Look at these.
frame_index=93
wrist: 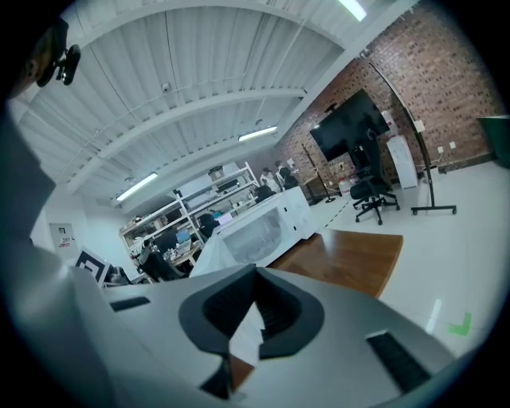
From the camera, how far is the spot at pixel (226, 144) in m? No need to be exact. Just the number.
3.2
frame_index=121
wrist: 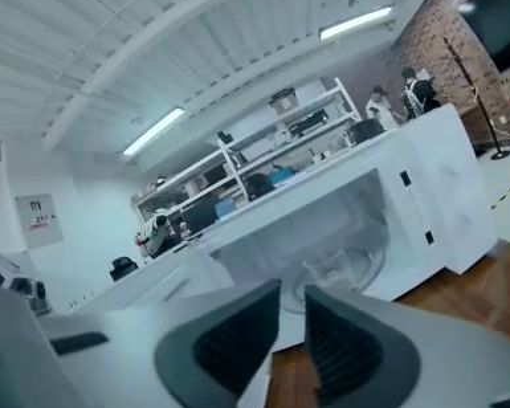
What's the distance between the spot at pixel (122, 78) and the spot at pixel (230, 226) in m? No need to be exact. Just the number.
2.7
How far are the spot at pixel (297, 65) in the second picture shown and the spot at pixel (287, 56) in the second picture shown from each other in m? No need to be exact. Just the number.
0.4
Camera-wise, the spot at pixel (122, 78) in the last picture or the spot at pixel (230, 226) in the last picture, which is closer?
spot at pixel (230, 226) in the last picture
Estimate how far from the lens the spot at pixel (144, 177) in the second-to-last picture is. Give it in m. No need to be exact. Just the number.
1.9
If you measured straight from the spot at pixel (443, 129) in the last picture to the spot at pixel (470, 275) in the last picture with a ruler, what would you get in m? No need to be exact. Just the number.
0.2
